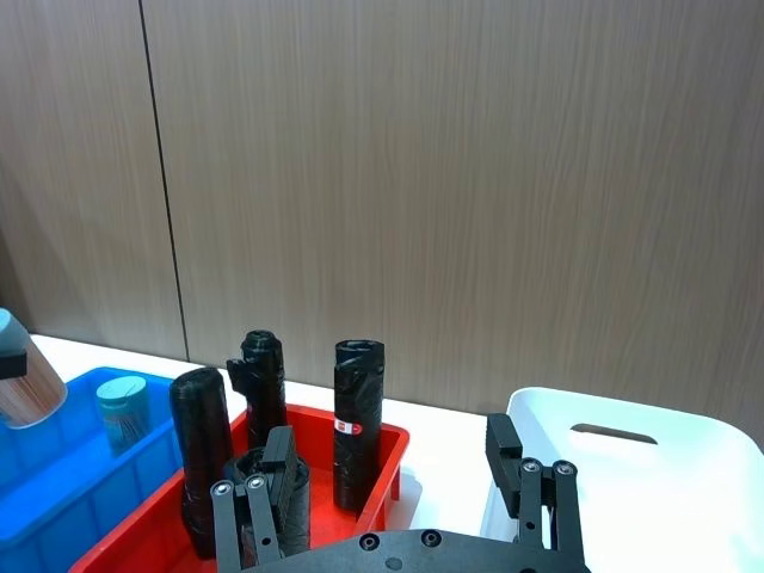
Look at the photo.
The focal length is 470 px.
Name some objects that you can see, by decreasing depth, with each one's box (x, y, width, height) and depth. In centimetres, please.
blue plastic bin: [0, 368, 181, 205], 48.0 cm
black plastic bag roll: [227, 331, 59, 118], 44.5 cm
white plastic bin: [481, 388, 283, 185], 43.3 cm
black plastic bag roll: [333, 340, 51, 172], 41.5 cm
red plastic bin: [70, 406, 339, 167], 36.6 cm
black plastic bag roll: [170, 368, 63, 191], 35.7 cm

